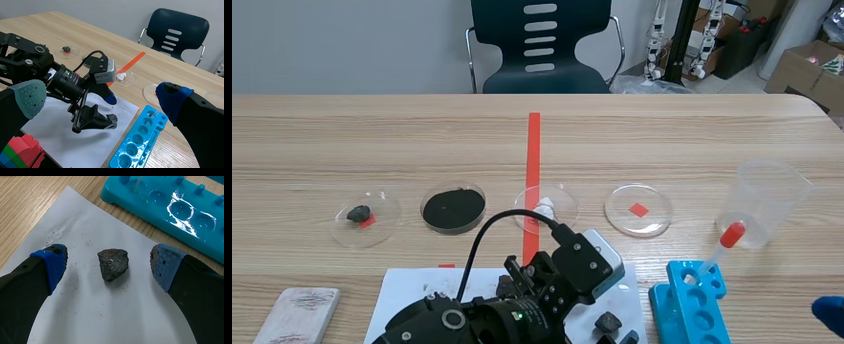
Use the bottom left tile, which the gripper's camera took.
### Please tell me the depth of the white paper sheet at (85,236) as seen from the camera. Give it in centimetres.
14.2

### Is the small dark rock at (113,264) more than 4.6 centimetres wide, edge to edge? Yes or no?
No.

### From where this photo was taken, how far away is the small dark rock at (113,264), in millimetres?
118

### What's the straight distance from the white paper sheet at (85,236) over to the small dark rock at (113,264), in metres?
0.039

